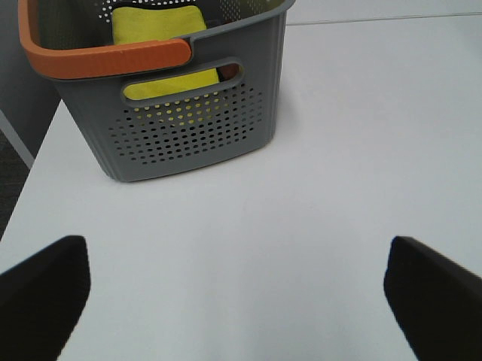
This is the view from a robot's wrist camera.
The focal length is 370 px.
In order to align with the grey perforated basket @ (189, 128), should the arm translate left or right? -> Left.
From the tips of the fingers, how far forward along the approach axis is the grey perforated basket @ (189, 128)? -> 29.5 centimeters.
